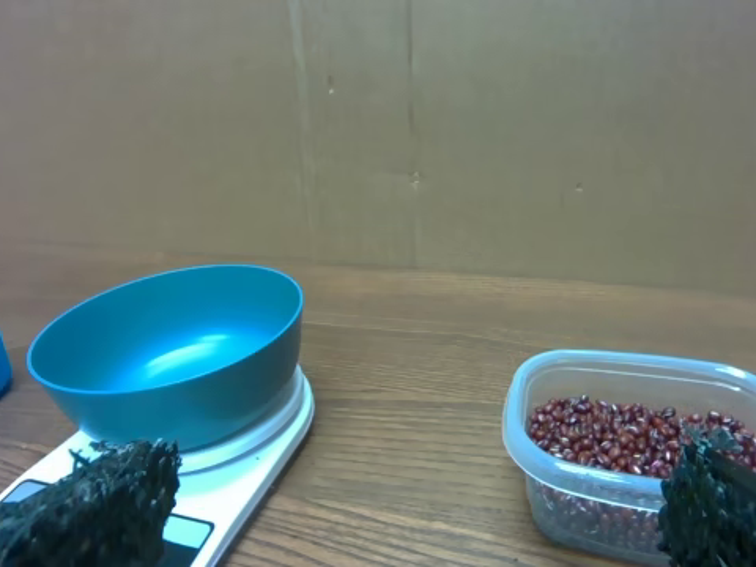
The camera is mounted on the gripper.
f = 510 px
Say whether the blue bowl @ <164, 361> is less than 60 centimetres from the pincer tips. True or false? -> true
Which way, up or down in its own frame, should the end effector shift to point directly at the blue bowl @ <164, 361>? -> down
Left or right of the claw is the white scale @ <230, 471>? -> left
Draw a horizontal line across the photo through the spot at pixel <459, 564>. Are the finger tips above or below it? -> above
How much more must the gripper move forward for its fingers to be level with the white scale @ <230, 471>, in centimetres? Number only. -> 16.8
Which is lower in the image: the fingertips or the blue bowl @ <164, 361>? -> the fingertips
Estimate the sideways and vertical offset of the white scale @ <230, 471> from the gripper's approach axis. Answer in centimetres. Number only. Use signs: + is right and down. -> (-12.5, 17.0)
